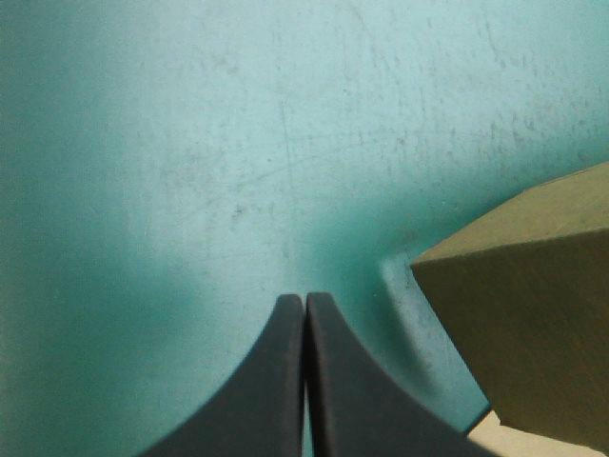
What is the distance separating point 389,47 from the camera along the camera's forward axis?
297 millimetres

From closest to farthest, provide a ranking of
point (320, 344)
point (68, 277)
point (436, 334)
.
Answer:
point (320, 344) < point (68, 277) < point (436, 334)

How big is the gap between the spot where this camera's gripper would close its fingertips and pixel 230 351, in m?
0.13

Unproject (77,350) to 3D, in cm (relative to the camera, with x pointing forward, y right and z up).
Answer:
(21.8, -10.2, -6.7)

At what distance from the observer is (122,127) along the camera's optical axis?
9.29 inches

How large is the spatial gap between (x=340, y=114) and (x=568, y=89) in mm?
185

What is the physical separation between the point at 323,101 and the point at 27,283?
178mm

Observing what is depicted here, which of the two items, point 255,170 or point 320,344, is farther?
point 255,170

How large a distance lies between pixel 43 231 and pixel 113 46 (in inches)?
3.86

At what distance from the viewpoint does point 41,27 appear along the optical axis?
9.02 inches

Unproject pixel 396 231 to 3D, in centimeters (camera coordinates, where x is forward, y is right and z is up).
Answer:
(28.2, 5.7, -1.6)

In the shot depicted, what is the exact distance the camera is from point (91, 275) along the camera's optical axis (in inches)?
8.80

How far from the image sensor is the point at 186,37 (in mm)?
253

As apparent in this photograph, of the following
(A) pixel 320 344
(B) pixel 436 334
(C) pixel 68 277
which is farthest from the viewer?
(B) pixel 436 334

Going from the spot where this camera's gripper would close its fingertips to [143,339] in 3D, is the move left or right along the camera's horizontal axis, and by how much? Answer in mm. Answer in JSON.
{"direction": "left", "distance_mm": 77}

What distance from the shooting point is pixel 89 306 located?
0.22 m

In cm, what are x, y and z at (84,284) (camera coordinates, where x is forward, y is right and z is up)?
(22.2, -10.1, -3.7)

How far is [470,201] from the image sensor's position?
30.4 centimetres

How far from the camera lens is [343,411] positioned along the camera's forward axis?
69 millimetres

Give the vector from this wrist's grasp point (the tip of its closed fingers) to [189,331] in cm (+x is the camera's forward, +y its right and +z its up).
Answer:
(11.6, -5.7, -3.2)

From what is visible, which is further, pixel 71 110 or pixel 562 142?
pixel 562 142

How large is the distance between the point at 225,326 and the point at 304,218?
71 millimetres

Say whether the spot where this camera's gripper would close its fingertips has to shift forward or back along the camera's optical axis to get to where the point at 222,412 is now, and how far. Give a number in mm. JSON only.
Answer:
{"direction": "back", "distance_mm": 51}

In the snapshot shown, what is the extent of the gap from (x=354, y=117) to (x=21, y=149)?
17.5 cm

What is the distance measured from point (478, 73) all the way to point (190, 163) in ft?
0.66

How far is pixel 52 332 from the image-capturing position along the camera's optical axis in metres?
0.22

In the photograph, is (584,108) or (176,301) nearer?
(176,301)
